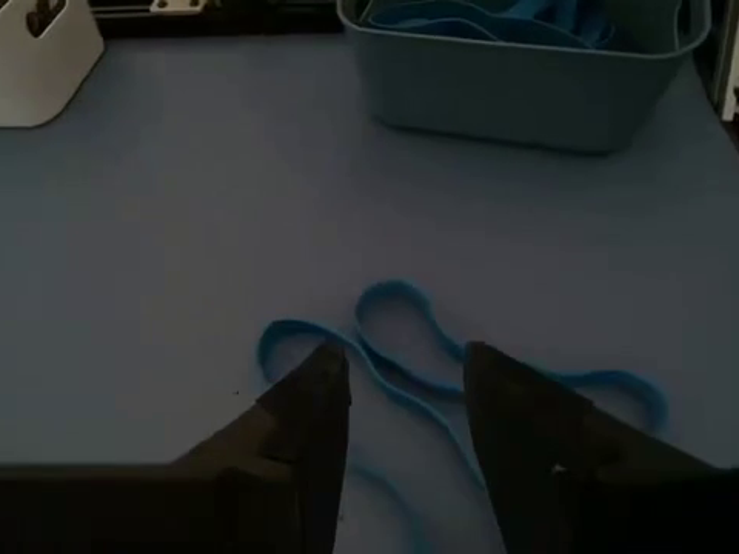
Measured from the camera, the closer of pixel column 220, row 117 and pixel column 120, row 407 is pixel column 120, row 407.
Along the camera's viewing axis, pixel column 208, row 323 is 27 centimetres out.
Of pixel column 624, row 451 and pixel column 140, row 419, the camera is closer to pixel column 624, row 451.
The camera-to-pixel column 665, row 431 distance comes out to 22 centimetres.
